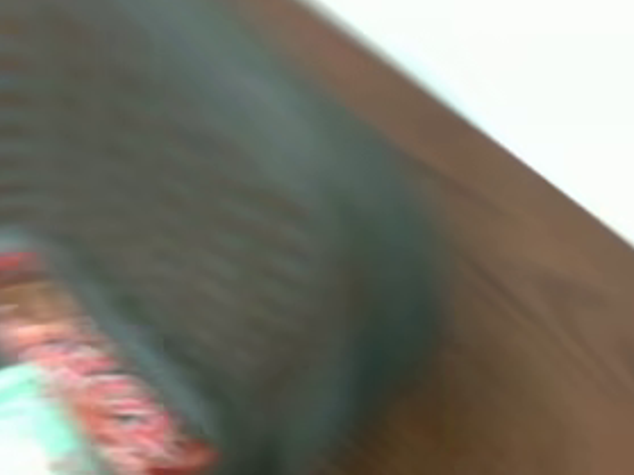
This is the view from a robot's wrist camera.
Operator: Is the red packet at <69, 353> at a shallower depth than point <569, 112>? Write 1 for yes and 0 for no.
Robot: 1
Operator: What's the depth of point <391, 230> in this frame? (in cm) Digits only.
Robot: 59.9
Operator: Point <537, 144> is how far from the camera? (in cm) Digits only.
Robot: 62.0
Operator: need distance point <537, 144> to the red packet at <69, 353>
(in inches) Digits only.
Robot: 15.6
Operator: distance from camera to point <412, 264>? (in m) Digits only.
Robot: 0.584
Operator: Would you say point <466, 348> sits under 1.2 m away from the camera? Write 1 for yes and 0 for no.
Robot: 1
